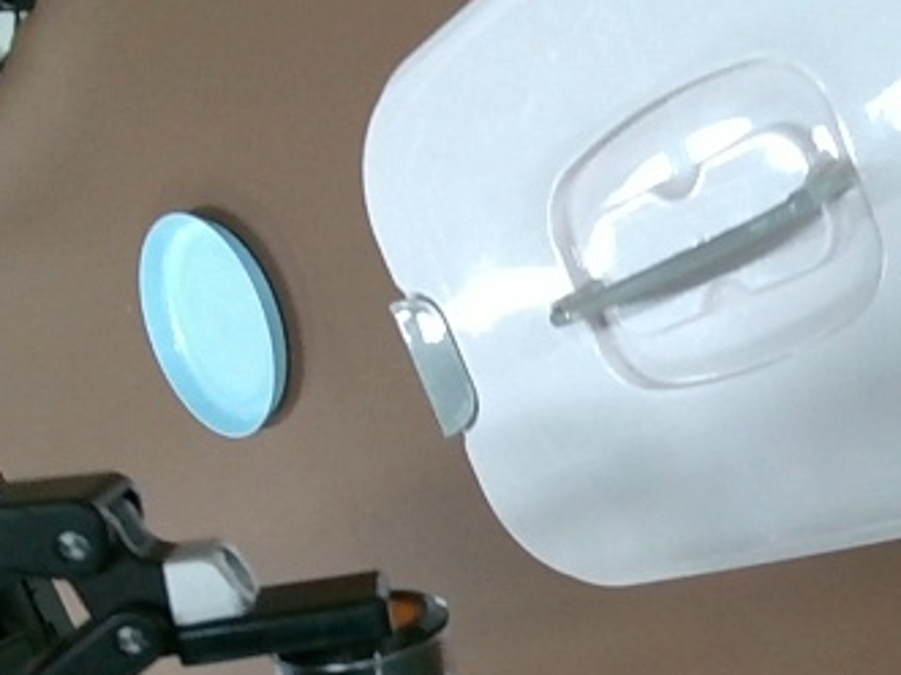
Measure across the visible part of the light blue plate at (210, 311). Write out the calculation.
Real size: about 18.6 cm
Edge pixels: (178, 214), (251, 434)
Size in pixels = sqrt((251 - 178)^2 + (434 - 214)^2) = 232 px
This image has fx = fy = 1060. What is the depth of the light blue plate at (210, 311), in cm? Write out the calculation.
Depth = focal length * real size / size in pixels = 1060 * 18.6 / 232 = 85.0 cm
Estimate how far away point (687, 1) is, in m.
0.34
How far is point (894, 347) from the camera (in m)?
0.34
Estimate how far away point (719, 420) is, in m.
0.40
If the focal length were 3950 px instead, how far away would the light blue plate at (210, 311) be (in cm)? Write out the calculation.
Depth = focal length * real size / size in pixels = 3950 * 18.6 / 232 = 316.7 cm
